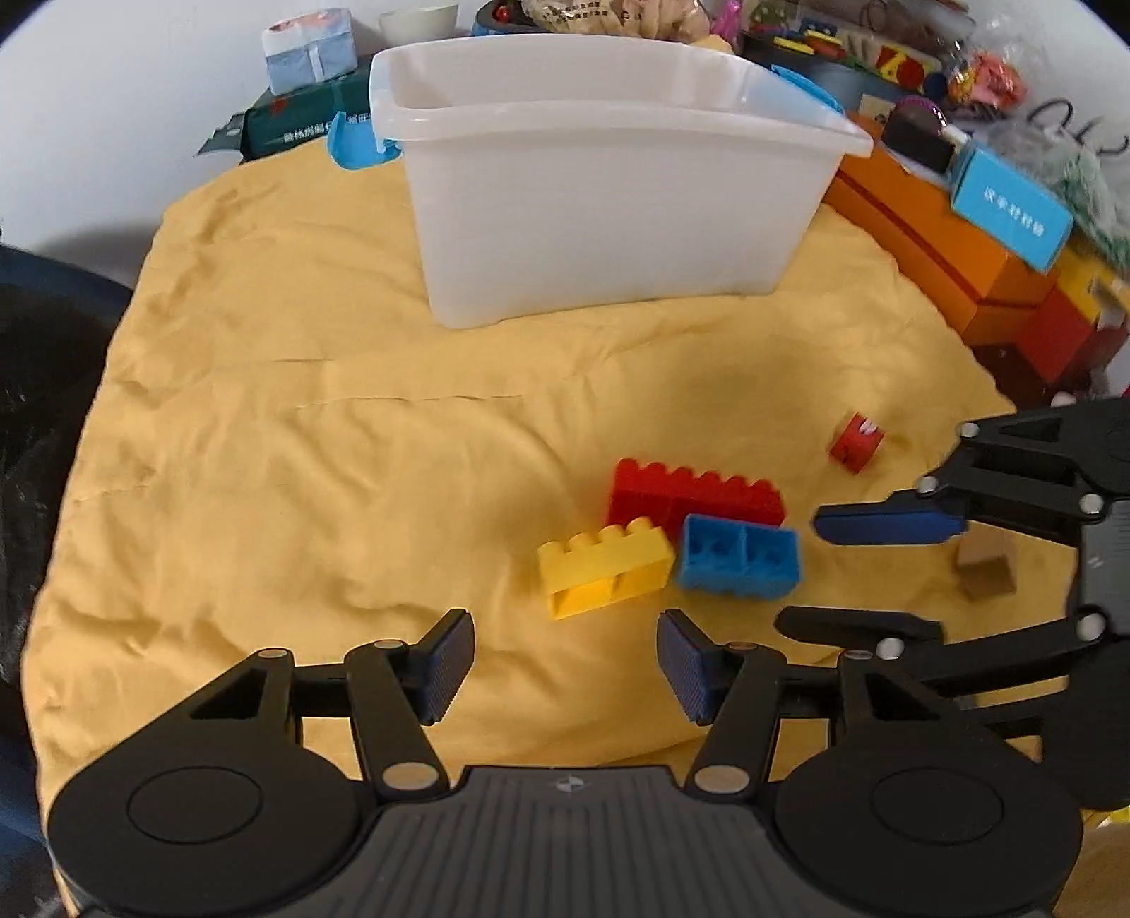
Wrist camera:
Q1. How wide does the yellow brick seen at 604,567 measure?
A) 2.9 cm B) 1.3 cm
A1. A

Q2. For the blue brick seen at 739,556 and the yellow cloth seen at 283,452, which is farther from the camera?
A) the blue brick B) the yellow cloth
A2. B

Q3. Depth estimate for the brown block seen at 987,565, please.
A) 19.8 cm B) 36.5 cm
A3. A

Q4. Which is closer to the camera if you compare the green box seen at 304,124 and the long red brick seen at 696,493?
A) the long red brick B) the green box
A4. A

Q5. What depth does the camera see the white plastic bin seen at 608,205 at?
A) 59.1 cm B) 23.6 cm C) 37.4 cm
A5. B

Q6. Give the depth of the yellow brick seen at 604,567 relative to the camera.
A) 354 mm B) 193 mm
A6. B

